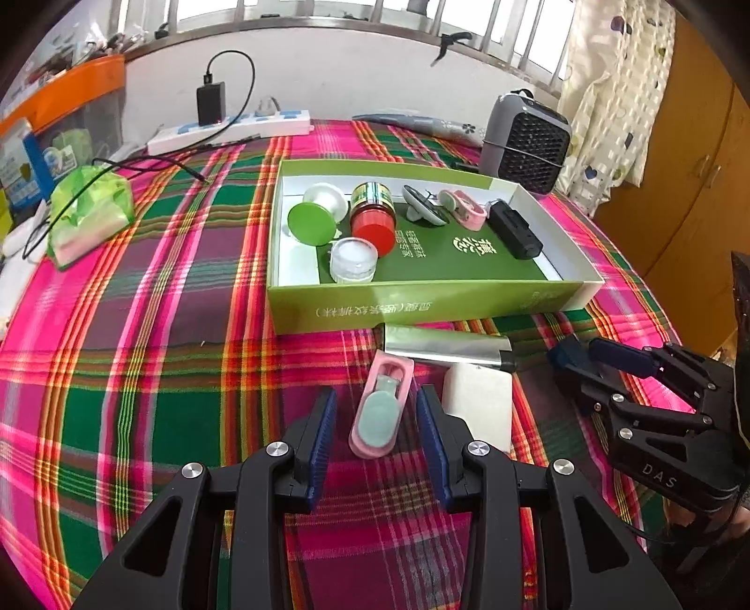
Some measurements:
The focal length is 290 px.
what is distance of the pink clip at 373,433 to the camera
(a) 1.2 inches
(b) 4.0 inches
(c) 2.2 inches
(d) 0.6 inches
(b)
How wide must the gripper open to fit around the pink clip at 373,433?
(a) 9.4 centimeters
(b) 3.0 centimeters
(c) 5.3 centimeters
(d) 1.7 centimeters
(d)
